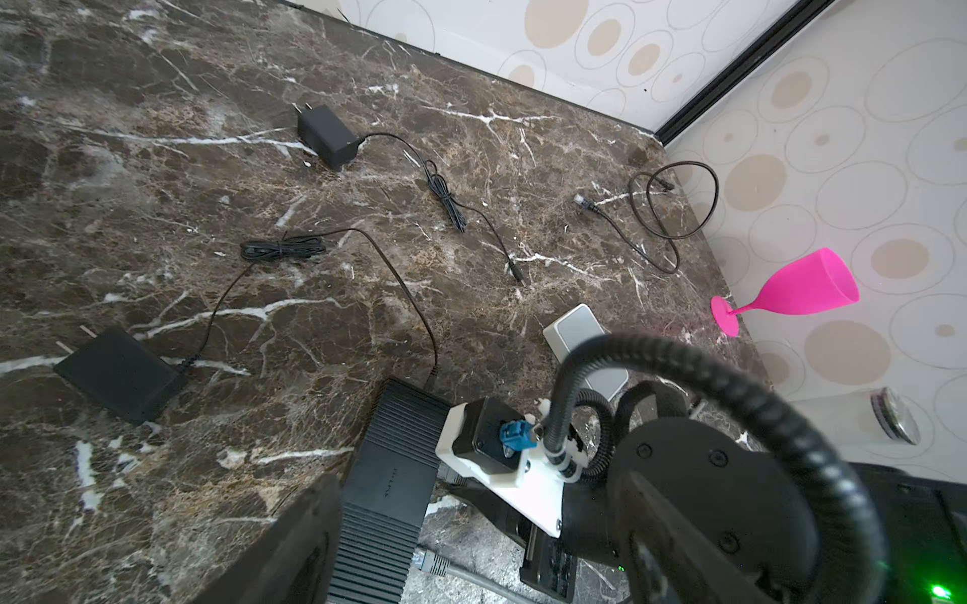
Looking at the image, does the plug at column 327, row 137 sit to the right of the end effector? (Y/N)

N

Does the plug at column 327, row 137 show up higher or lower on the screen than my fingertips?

higher

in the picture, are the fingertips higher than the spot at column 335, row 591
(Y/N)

Y

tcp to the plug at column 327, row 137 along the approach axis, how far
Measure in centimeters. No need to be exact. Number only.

31

